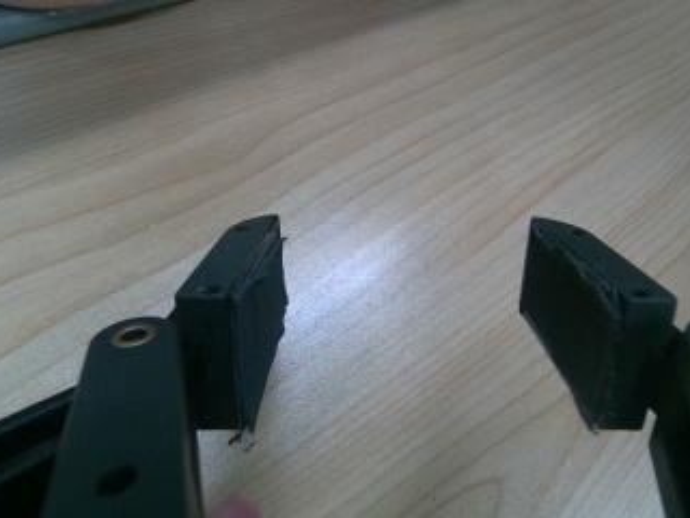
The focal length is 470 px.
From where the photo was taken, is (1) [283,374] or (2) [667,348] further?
(1) [283,374]

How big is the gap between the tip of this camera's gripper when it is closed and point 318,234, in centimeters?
4.5

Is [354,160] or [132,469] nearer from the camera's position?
[132,469]

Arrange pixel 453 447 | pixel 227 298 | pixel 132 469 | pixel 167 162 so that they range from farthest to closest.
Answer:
pixel 167 162, pixel 453 447, pixel 227 298, pixel 132 469

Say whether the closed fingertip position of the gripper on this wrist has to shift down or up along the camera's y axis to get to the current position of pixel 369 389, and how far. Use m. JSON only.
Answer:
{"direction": "down", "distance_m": 0.040}

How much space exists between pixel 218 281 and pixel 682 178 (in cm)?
20.2

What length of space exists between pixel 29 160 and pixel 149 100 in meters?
0.04

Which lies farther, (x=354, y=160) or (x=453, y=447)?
(x=354, y=160)

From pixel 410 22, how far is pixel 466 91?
4.4 centimetres

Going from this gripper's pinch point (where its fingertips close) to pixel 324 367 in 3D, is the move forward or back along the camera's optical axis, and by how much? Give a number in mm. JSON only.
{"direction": "forward", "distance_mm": 20}

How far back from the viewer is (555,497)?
0.395 feet

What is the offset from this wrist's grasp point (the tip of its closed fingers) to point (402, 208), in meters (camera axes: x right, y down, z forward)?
(0.008, -0.013, 0.050)

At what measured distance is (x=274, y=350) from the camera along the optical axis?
10.0 cm

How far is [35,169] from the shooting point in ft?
0.46

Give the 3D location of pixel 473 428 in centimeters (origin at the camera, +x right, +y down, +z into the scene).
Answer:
(3.5, 4.6, 12.6)

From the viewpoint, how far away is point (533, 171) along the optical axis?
6.94 inches

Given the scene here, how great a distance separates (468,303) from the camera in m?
0.14

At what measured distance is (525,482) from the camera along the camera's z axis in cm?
12.1

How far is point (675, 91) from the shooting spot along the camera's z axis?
0.22 meters

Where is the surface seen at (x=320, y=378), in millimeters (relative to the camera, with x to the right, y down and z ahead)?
(-6, 32, 126)

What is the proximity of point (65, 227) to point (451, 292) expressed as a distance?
113 mm

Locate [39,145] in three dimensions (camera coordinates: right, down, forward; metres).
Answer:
(-0.091, -0.034, 0.145)

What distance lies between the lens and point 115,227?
0.14 metres

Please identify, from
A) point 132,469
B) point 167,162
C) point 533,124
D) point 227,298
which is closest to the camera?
point 132,469

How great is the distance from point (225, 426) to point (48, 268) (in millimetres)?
78

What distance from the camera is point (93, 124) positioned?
0.500ft

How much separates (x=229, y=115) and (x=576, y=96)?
0.15 meters
